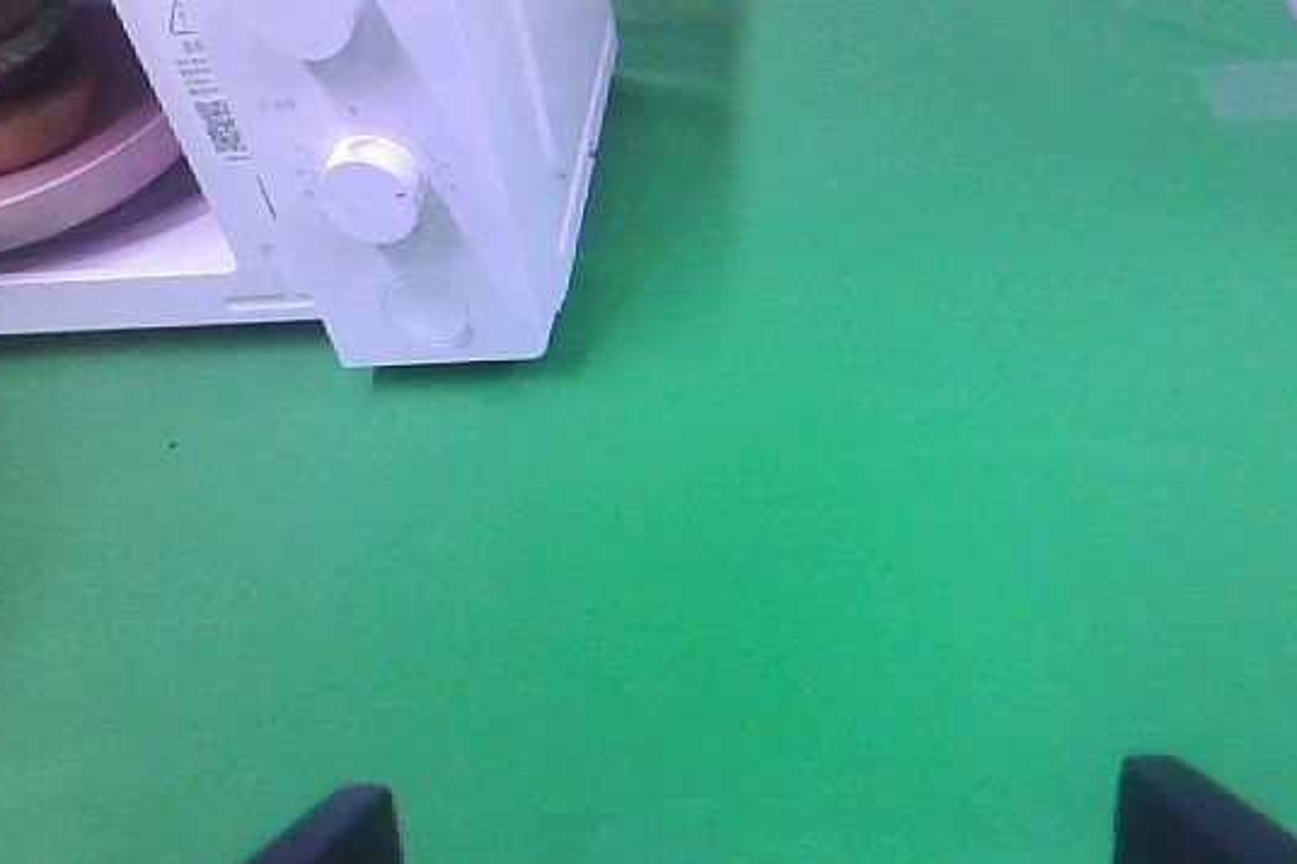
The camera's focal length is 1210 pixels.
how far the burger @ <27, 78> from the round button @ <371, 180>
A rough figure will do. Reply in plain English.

A straight line from the burger @ <27, 78> to the round button @ <371, 180> would be 226 millimetres long.

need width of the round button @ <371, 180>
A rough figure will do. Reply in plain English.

To grasp the round button @ <371, 180>, the gripper must open about 36 millimetres.

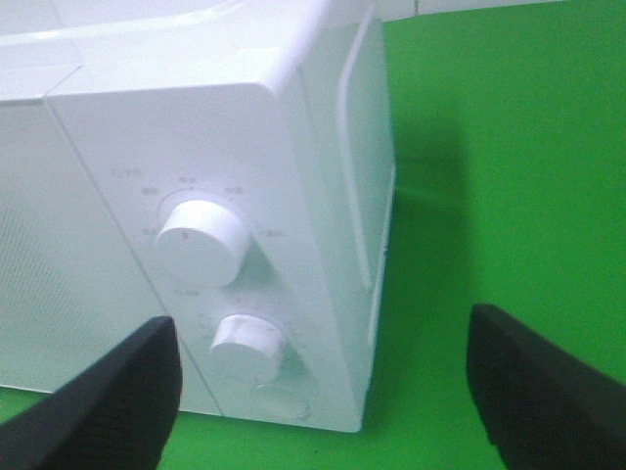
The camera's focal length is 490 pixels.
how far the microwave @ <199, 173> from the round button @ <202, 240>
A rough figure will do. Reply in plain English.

A straight line from the microwave @ <199, 173> to the round button @ <202, 240> would be 26 millimetres long.

